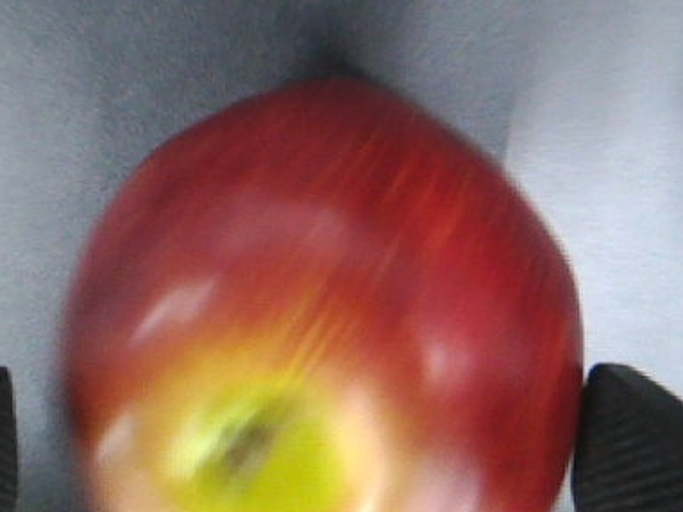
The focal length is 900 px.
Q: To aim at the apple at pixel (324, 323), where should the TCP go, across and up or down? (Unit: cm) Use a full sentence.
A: Depth aside, aligning with the apple at pixel (324, 323) needs a move of 0.3 cm to the right and 2.4 cm up.
